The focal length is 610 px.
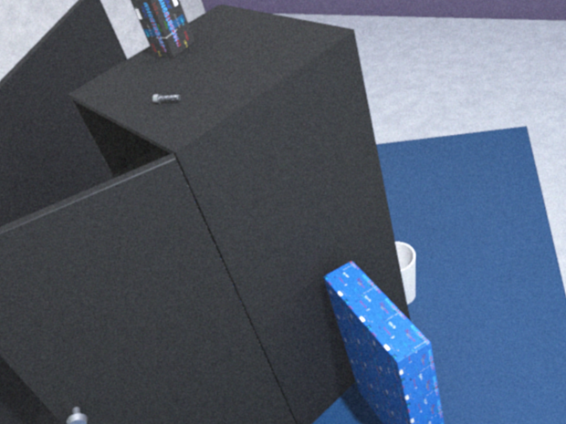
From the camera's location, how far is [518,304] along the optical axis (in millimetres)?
1166

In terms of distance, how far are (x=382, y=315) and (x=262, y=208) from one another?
8.64 inches

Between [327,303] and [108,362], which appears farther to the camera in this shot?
[327,303]

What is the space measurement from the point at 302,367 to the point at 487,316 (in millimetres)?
393

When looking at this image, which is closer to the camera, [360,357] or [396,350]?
[396,350]

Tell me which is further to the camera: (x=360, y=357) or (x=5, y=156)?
(x=5, y=156)

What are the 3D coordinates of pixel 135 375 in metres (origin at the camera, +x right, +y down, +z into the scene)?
(-0.207, 0.230, 0.841)

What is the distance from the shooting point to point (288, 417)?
1013 mm

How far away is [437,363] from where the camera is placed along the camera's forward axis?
43.78 inches

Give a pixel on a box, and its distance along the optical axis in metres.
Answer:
[386, 354], 0.799 metres

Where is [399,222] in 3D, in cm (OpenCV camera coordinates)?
(26.8, 2.5, 141.3)

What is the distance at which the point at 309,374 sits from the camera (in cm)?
102.0

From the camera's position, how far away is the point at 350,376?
1105 millimetres

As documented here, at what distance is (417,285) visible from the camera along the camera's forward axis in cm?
126.0

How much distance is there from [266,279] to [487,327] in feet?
1.660

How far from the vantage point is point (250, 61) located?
0.814 meters

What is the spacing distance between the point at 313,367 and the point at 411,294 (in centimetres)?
29.9

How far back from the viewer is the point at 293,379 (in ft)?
3.262
